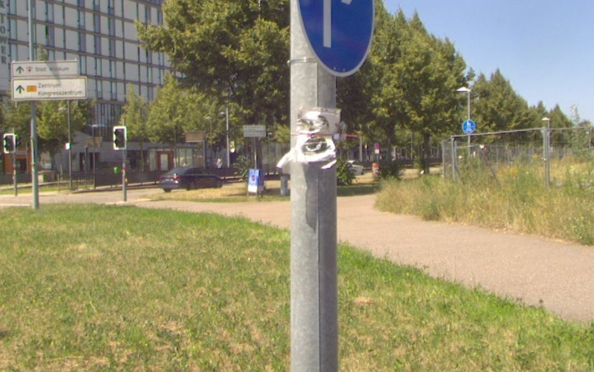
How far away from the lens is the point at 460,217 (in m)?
14.8

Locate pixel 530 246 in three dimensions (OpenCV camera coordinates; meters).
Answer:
(3.75, 0.93, 11.03)

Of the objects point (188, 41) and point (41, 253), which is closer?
point (41, 253)

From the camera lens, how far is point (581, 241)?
11.0 m

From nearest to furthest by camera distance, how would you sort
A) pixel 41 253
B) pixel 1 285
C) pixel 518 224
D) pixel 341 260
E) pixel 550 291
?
1. pixel 1 285
2. pixel 550 291
3. pixel 341 260
4. pixel 41 253
5. pixel 518 224

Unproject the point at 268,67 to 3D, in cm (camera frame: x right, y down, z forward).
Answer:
(-122, -478, 2742)

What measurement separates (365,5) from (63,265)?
23.5 ft

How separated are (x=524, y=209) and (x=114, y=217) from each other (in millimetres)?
10761

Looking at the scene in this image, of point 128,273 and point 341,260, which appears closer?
point 128,273

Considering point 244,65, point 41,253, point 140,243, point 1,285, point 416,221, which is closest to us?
point 1,285

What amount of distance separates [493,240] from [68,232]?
8.30 m

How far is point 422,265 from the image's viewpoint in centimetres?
880

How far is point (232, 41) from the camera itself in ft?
90.0

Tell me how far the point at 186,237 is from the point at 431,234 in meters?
4.70

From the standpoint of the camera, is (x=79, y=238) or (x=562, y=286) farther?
(x=79, y=238)

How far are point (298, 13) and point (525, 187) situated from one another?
1247 cm

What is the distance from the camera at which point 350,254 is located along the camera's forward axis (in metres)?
8.98

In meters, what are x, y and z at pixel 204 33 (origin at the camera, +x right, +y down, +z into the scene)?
(-3.84, -6.00, 26.66)

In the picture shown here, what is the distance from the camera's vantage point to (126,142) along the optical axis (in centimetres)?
2788

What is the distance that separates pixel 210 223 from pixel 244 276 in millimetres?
7829

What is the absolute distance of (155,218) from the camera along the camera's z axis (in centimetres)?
1729

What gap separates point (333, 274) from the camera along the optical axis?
25.3 ft

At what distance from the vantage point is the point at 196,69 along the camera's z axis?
28670mm
